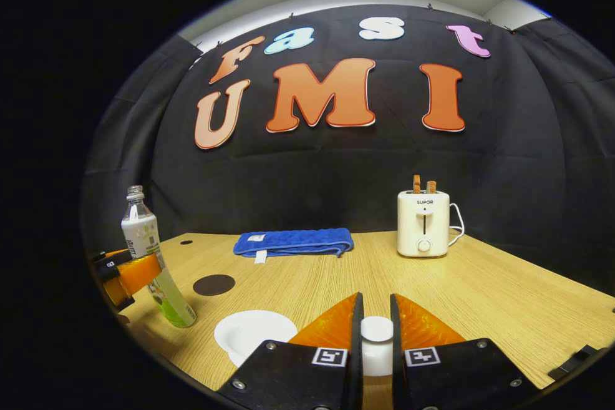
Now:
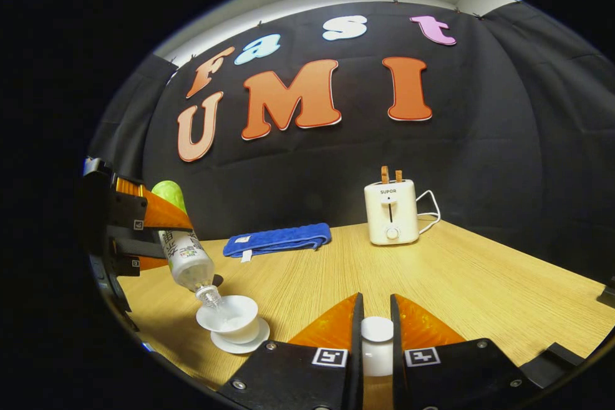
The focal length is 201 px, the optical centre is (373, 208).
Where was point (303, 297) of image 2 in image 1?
hidden
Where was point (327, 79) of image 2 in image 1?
[363, 78]
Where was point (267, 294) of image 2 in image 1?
[291, 305]
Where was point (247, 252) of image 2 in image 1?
[262, 252]
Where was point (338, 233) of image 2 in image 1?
[360, 240]
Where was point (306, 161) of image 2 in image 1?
[333, 162]
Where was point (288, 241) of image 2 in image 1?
[308, 244]
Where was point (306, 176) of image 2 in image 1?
[332, 177]
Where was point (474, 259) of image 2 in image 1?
[506, 276]
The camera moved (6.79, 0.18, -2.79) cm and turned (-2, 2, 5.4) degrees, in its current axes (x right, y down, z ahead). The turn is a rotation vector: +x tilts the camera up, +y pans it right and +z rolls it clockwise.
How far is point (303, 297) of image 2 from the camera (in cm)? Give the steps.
In image 1: hidden, so can't triangulate
Depth by eye ≈ 29.9 cm
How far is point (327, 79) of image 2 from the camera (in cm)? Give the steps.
In image 1: (363, 78)
Lens distortion: too large to triangulate
Depth by eye ≈ 63.7 cm
